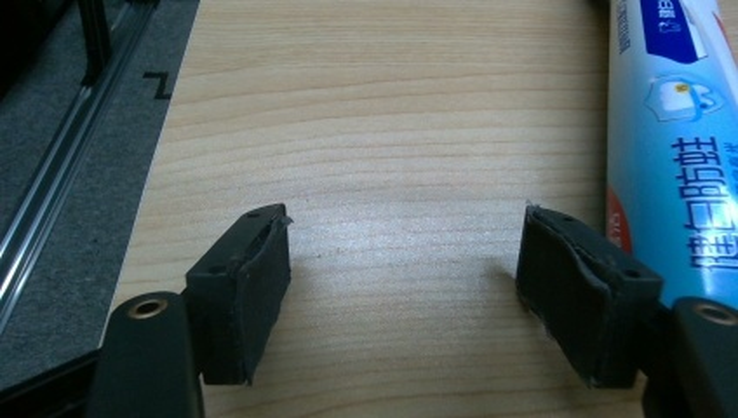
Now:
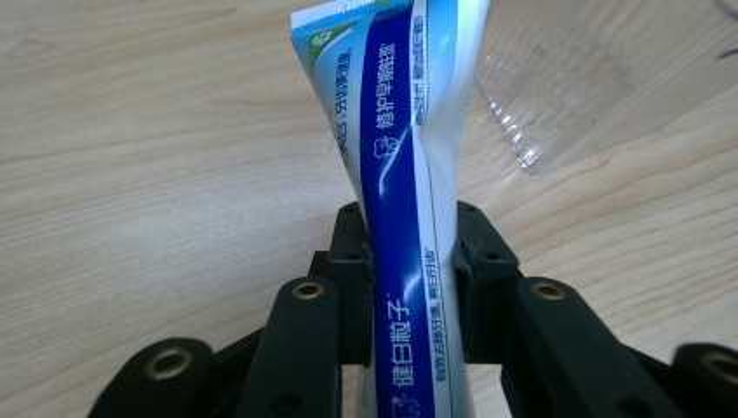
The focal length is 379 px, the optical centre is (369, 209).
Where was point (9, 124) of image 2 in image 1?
out of view
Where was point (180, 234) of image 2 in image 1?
[486, 15]
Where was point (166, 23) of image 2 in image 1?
out of view
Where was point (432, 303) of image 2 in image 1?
out of view
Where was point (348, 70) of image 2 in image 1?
out of view
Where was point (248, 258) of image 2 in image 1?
[554, 47]
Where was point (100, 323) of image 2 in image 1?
[405, 58]
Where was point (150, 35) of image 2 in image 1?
out of view
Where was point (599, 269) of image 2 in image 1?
out of view
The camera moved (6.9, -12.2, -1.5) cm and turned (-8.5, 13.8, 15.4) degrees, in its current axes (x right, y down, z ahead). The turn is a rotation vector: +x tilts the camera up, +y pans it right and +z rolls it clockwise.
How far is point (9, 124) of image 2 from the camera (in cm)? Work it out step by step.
Match in image 1: out of view, so can't triangulate
Depth by eye ≈ 17.3 cm
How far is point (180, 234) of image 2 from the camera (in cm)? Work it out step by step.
Match in image 1: (486, 15)
Lens distortion: small
With the camera's turn undone = (486, 15) rotated by (8.5, -13.8, -15.4) degrees = (332, -69)
Parallax in y = -69 - 234 = -303 px
Pixels from centre = -69 - 209 = -278 px
Depth = (focal length · move down - pixels from centre · move ahead) / parallax = (379 · (-12.2) - (-278) · (-1.5)) / (-303) = (-4623.8 - 417) / (-303) = -5040.8 / (-303) = 16.6 cm
